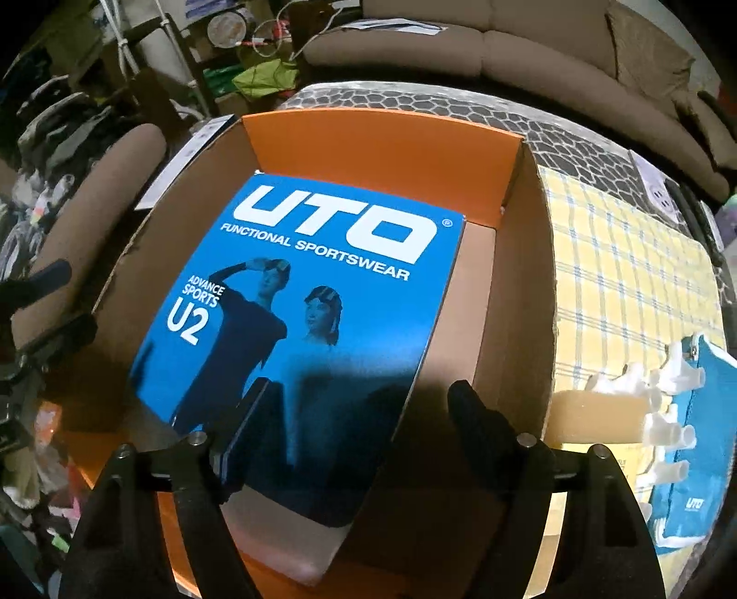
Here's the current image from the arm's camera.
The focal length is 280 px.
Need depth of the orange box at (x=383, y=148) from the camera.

approximately 0.19 metres

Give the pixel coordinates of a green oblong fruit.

No green oblong fruit in view, so I can't say.

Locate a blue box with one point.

(x=313, y=323)

